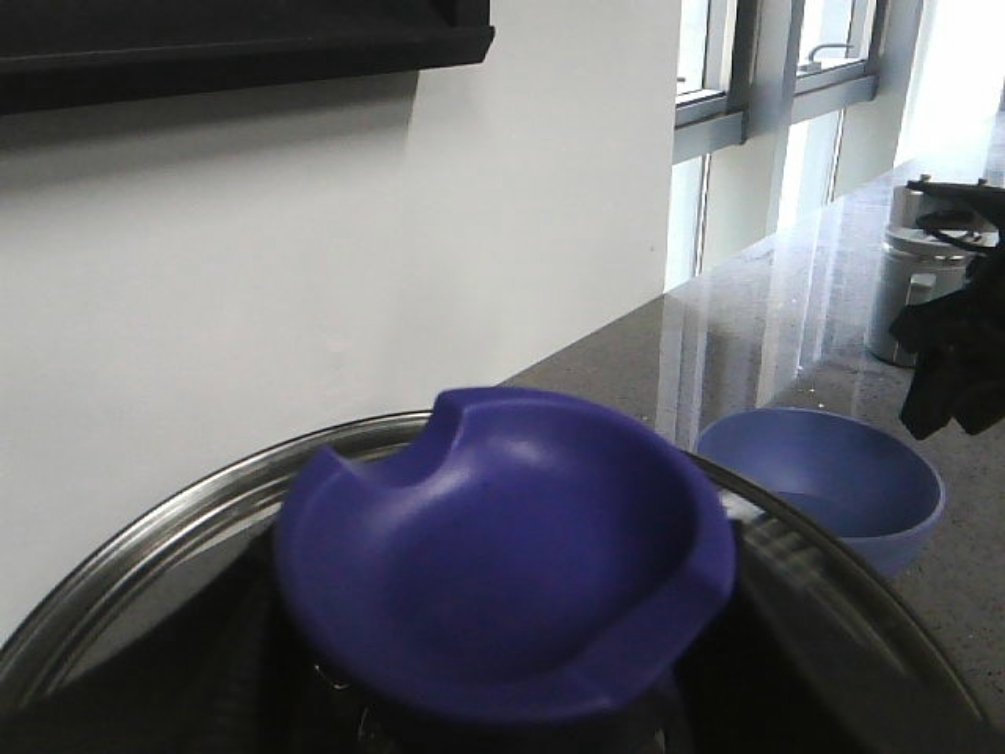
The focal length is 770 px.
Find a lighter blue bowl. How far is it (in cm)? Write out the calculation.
Position in the image: (853, 478)
Endpoints: (745, 412), (930, 533)
Apparent span = √((930 - 745)² + (533 - 412)²) = 221 px
Actual span ≈ 14.6 cm
Depth = focal length × actual span / apparent span = 770 × 14.6 / 221 = 50.9 cm
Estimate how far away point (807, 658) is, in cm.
7.0
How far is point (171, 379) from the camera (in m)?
0.48
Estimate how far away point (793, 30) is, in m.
1.52
